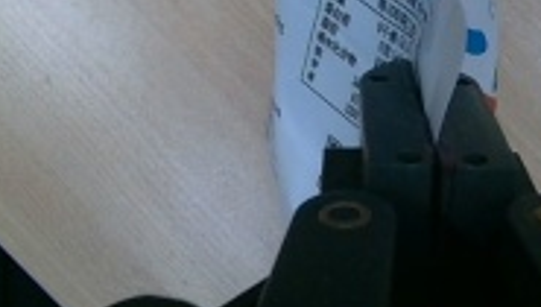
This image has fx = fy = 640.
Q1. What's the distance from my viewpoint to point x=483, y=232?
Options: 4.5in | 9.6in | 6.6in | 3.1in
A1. 3.1in

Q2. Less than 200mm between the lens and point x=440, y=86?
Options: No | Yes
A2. Yes

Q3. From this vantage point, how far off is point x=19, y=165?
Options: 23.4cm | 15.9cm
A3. 23.4cm

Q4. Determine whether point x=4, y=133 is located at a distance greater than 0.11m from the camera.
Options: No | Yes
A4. Yes

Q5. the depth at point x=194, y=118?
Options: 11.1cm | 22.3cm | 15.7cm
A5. 22.3cm

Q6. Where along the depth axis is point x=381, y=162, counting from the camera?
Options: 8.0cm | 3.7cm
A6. 8.0cm

